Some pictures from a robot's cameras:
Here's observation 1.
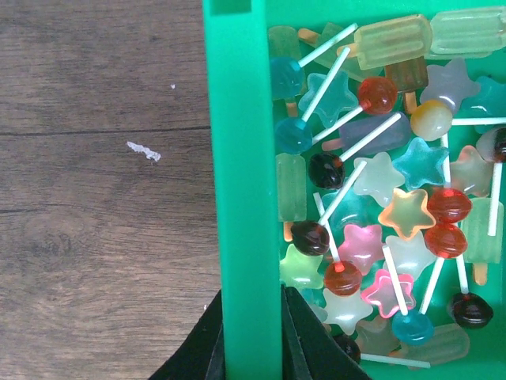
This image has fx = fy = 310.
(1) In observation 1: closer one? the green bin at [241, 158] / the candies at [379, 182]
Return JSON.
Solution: {"result": "green bin"}
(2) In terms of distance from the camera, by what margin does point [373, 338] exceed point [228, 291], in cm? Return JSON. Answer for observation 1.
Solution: {"result_cm": 7.0}
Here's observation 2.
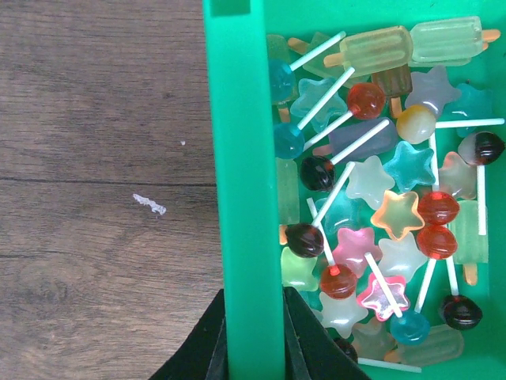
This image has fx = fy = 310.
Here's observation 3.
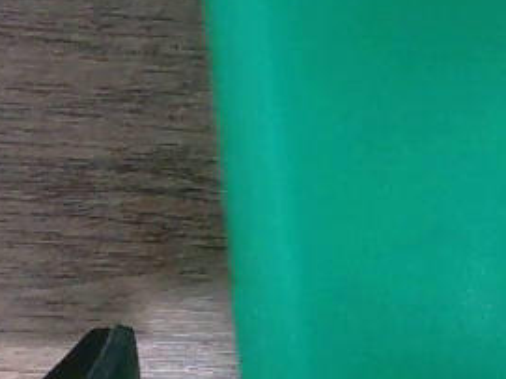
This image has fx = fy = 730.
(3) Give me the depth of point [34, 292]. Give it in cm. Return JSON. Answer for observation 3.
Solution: {"result_cm": 10.3}
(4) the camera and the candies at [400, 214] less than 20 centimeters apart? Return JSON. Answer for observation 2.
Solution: {"result": true}
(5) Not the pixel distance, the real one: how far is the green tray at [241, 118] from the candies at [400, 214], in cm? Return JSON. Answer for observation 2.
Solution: {"result_cm": 9.4}
